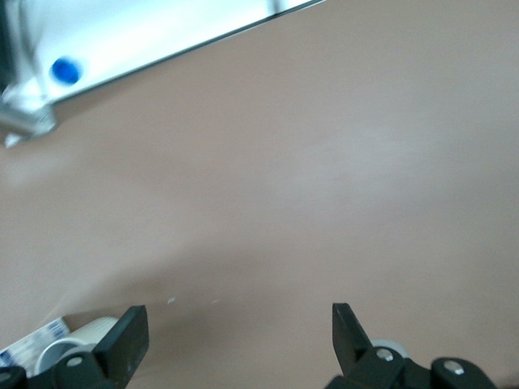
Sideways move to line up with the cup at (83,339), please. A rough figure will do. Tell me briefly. Approximately 22 cm to the left.
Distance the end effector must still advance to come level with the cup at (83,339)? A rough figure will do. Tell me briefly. 24 cm from the fingertips.
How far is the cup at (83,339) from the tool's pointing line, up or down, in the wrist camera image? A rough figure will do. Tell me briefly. About 16 cm down.
